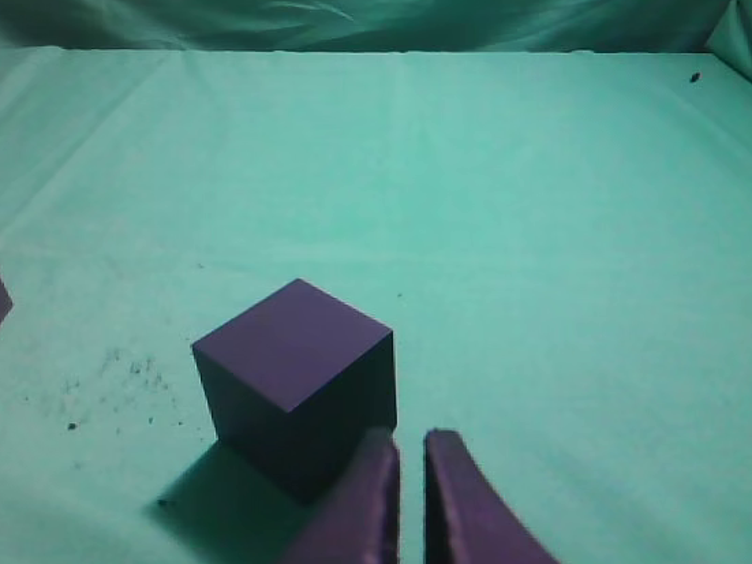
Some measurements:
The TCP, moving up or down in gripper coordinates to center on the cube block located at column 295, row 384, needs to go 5.5 cm down.
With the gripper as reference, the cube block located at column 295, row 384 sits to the left.
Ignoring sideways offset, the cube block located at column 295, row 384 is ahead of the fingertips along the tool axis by 9.8 cm.
